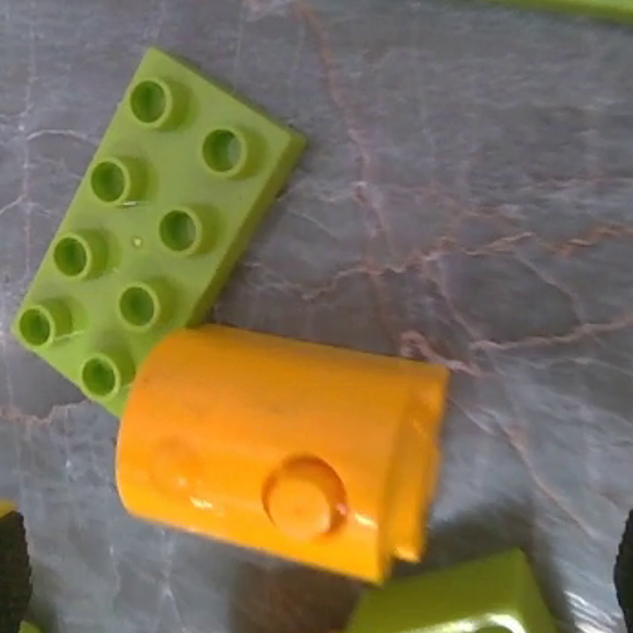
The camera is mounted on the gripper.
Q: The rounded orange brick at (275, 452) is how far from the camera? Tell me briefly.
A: Roughly 4.2 inches.
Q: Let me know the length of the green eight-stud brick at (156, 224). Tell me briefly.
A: I make the green eight-stud brick at (156, 224) about 2.5 inches.
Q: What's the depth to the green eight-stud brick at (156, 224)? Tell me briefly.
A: Maybe 4.9 inches.
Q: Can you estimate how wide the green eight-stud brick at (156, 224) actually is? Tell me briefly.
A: 1.3 inches, roughly.
